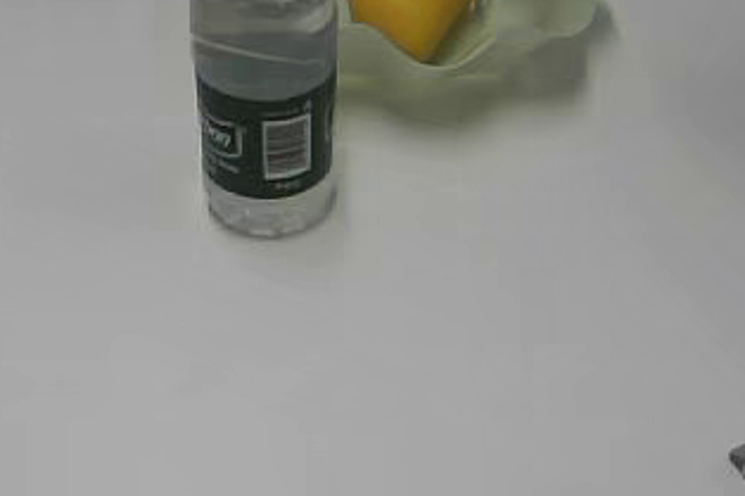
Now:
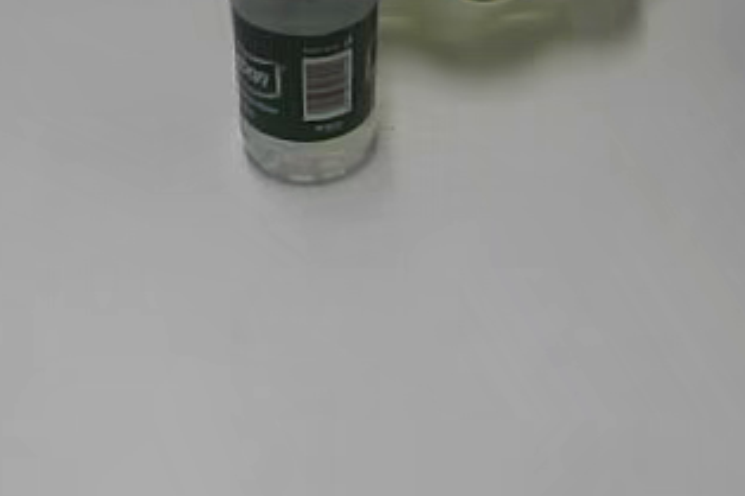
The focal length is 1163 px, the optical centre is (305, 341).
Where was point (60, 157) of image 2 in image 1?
[29, 208]
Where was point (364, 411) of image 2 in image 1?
[320, 459]
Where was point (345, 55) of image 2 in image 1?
[303, 119]
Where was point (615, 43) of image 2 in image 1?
[563, 103]
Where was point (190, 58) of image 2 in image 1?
[157, 112]
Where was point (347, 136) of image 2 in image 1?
[306, 193]
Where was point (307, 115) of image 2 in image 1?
[267, 173]
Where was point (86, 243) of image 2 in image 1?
[54, 293]
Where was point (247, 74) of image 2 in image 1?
[211, 135]
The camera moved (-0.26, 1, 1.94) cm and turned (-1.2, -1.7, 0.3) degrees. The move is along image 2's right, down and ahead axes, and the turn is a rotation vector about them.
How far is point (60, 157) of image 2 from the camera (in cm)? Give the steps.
Same point in image 1: (29, 208)
Lens distortion: small
With the camera's turn undone = (29, 208) rotated by (1.2, 1.7, -0.3) degrees = (64, 186)
Shift in y = 186 - 157 = 29 px
Pixels from centre = 186 - 341 = -155 px
Depth = (focal length * move down - pixels from centre * move ahead) / shift = (1163 * 1 - (-155) * 1.94) / 29 = (1163 - (-300.7)) / 29 = 1463.7 / 29 = 50.5 cm
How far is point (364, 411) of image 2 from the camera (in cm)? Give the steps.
Same point in image 1: (320, 459)
Lens distortion: small
With the camera's turn undone = (320, 459) rotated by (1.2, 1.7, -0.3) degrees = (355, 434)
Shift in y = 434 - 411 = 23 px
Pixels from centre = 434 - 341 = 93 px
Depth = (focal length * move down - pixels from centre * move ahead) / shift = (1163 * 1 - 93 * 1.94) / 23 = (1163 - 180.42) / 23 = 982.58 / 23 = 42.7 cm
